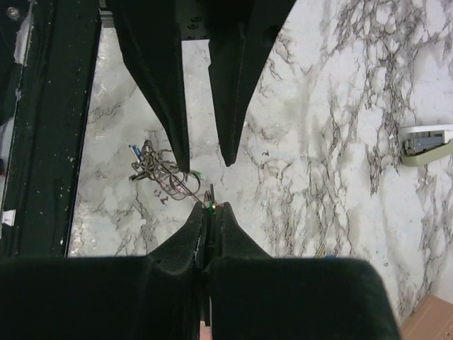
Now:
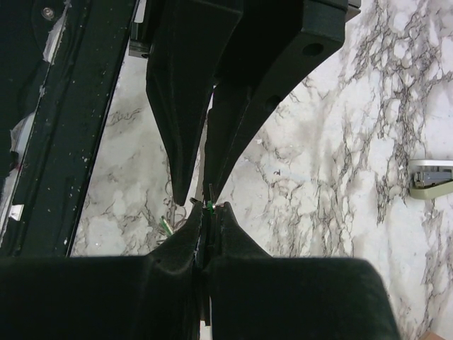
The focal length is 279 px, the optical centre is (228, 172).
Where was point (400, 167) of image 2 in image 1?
[391, 136]
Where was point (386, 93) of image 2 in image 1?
[371, 62]
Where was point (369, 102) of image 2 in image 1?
[354, 73]
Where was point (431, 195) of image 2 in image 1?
[423, 161]
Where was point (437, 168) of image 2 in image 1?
[428, 134]
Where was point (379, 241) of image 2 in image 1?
[374, 212]
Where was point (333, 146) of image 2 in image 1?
[320, 121]
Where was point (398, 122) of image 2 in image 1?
[385, 90]
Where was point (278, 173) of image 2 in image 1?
[266, 153]
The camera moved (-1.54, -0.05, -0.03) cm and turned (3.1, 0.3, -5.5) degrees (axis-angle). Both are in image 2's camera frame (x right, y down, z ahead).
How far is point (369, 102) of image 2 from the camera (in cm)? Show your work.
In image 1: (354, 73)
Lens distortion: small
Without the rotation = (354, 73) rotated by (-3.1, -0.3, 5.5) degrees = (358, 102)
Shift in x = 358 - 369 = -11 px
Pixels from centre = 358 - 228 = 130 px
Depth = (focal length · move right - pixels from centre · move ahead) / shift = (279 · (-1.54) - 130 · (-0.03)) / (-11) = (-429.66 - (-3.9)) / (-11) = -425.76 / (-11) = 38.7 cm
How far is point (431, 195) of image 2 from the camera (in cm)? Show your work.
In image 1: (423, 161)
Lens distortion: small
Without the rotation = (423, 161) rotated by (-3.1, -0.3, 5.5) degrees = (420, 195)
Shift in x = 420 - 431 = -11 px
Pixels from centre = 420 - 228 = 192 px
Depth = (focal length · move right - pixels from centre · move ahead) / shift = (279 · (-1.54) - 192 · (-0.03)) / (-11) = (-429.66 - (-5.76)) / (-11) = -423.9 / (-11) = 38.5 cm
